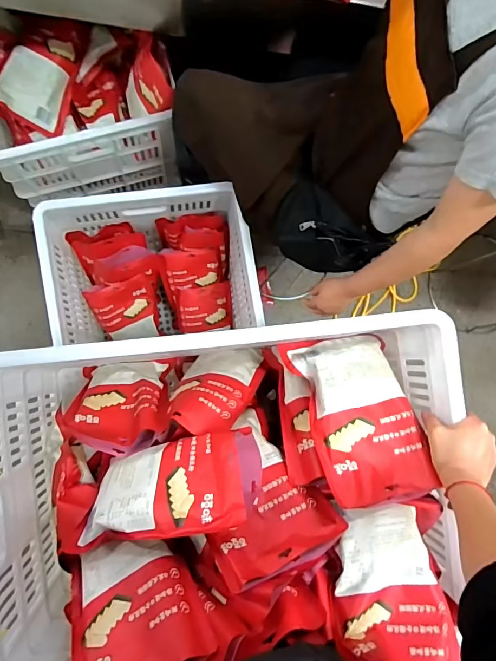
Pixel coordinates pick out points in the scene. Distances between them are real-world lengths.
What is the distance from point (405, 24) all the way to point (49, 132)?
2.793 feet

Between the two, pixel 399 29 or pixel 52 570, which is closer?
pixel 399 29

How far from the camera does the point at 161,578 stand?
53.5 centimetres

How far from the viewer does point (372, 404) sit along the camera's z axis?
61.2 centimetres

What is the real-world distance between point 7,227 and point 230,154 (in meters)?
0.780

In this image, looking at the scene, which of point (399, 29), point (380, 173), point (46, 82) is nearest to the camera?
point (399, 29)

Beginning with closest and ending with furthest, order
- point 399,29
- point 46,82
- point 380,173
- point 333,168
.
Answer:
point 399,29
point 380,173
point 333,168
point 46,82

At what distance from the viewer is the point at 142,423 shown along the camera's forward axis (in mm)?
672

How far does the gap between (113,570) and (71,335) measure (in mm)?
566

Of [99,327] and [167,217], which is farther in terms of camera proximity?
[99,327]

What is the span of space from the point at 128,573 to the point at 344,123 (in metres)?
0.758

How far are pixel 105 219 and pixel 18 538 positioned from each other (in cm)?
72.8

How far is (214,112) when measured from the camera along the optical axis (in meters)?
0.839

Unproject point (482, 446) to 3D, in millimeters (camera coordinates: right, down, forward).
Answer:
(308, 155, 543)

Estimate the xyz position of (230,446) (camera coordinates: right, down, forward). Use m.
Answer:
(-0.024, 0.163, 0.560)

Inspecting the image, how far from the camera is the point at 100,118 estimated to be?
1.087m

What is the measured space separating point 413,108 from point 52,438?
0.769 meters

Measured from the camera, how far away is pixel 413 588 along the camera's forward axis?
1.791 feet

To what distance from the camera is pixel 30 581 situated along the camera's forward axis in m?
0.611

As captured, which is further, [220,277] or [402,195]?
[220,277]

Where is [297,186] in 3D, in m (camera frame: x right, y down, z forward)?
(0.090, -0.261, 0.782)

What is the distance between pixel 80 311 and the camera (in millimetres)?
1084

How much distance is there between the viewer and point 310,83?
830mm
